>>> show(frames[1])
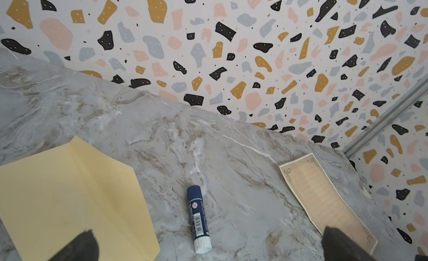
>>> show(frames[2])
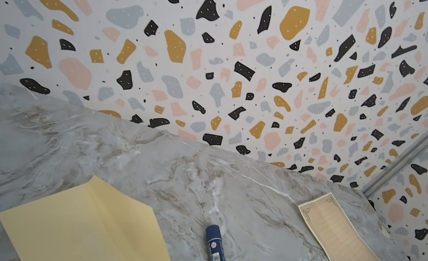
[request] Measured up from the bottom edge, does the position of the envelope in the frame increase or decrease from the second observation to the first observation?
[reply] Increase.
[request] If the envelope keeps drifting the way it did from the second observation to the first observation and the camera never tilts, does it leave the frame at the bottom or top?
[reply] Top.
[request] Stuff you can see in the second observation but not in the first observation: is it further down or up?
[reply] Up.
